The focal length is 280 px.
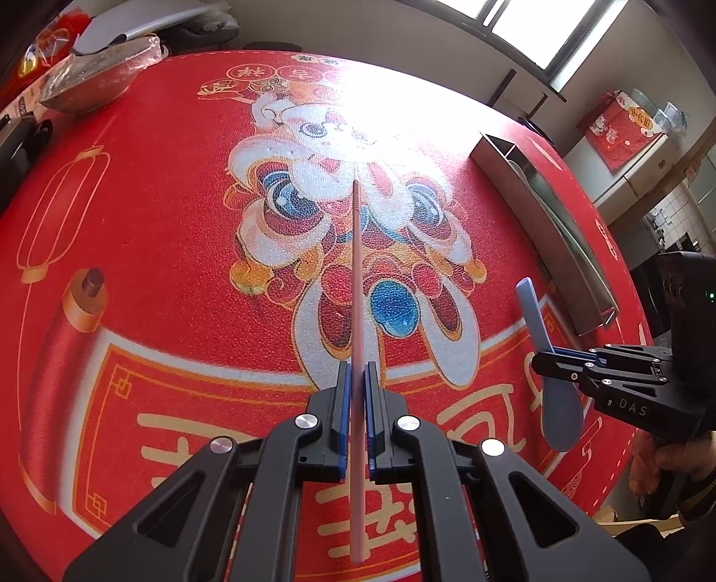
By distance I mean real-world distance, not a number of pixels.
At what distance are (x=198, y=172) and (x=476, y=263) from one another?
24.0 centimetres

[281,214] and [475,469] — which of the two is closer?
[475,469]

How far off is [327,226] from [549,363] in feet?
0.63

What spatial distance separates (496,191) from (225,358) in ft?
1.10

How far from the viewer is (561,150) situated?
1472 millimetres

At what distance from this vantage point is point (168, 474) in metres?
0.09

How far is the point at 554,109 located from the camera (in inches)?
44.32

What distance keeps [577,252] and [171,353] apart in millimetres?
431

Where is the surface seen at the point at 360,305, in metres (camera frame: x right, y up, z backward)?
(0.002, -0.004, -0.144)

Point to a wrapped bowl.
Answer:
(94, 80)

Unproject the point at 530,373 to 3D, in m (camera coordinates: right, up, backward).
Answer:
(0.144, -0.062, -0.188)

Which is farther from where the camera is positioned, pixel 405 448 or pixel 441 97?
pixel 441 97

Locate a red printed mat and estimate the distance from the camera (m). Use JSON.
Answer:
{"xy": [156, 224], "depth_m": 0.147}

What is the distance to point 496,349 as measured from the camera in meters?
0.19

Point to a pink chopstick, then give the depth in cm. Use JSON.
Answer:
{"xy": [356, 277], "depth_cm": 15.0}

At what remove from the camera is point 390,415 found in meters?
0.08

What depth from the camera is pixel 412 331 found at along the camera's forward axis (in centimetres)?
17.1

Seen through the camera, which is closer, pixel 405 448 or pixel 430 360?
pixel 405 448

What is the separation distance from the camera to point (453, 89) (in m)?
1.07

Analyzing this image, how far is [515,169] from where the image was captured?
0.942ft
